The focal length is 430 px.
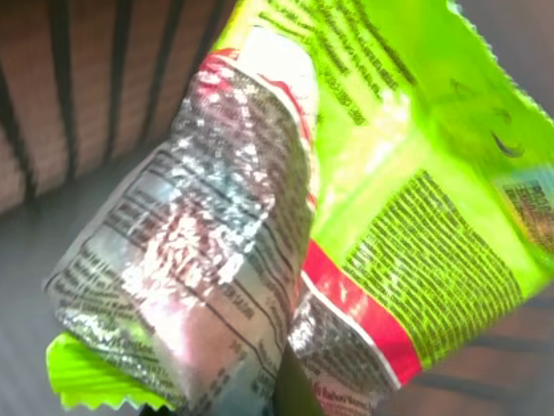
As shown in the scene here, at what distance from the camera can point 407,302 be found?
12.2 centimetres

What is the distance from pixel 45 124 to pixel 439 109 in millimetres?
247

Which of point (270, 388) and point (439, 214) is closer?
point (270, 388)

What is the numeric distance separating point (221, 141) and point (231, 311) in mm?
33

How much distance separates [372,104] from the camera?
12.3 cm

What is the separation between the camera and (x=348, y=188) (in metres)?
0.124

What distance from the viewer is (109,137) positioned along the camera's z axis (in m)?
0.343

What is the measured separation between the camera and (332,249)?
120 mm

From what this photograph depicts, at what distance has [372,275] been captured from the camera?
0.120 meters

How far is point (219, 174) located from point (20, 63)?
186 mm

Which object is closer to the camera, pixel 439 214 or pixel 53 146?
pixel 439 214

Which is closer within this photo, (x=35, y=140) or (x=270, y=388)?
(x=270, y=388)

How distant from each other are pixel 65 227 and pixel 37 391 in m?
0.135

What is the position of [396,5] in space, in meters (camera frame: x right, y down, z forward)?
(0.031, -0.052, 0.114)

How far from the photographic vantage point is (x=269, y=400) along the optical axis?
0.217ft

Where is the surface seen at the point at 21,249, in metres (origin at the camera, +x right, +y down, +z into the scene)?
(-0.218, 0.035, 0.348)

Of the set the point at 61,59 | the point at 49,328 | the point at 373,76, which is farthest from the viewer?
the point at 49,328

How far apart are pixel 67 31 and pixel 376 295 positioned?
19.9cm

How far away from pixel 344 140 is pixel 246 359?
2.85 inches

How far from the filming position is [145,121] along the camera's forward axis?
361 mm

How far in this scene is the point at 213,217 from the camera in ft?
0.261

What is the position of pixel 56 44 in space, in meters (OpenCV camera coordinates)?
(-0.115, -0.085, 0.214)

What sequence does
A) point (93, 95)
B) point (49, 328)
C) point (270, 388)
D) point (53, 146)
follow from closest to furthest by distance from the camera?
point (270, 388) < point (93, 95) < point (53, 146) < point (49, 328)
